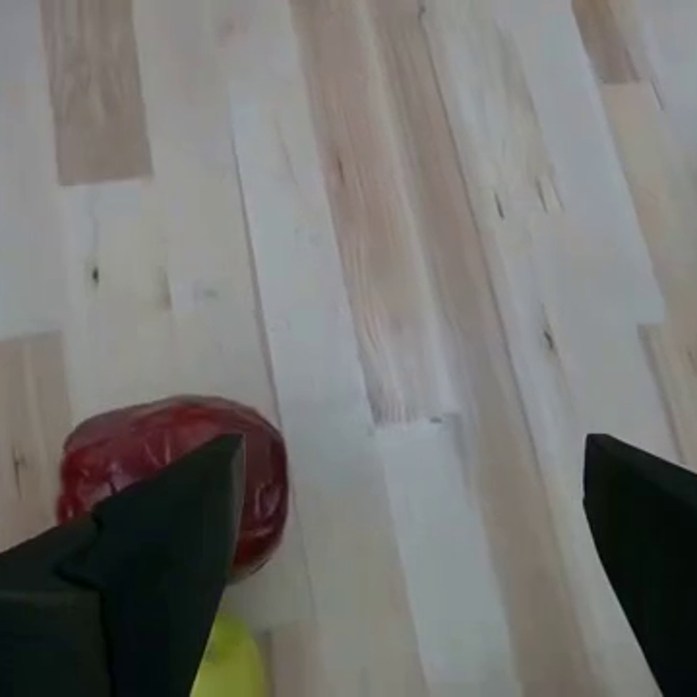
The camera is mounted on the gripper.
Operator: What advance is still needed to bring the fingertips level with the red fruit seen at column 128, row 442? Use millimeters. Roughly is fine. Say it as you would aloud.
Robot: One hundred nine millimetres.
Operator: How far is the red fruit seen at column 128, row 442 laterally from where the fingertips are? Use millimeters. Roughly is fine. Say it as you would aloud.
Robot: Left ninety-five millimetres.
Operator: Is the yellow-green fruit seen at column 227, row 647 less than 90 millimetres from where the fingers end? Answer yes or no.
Robot: No.
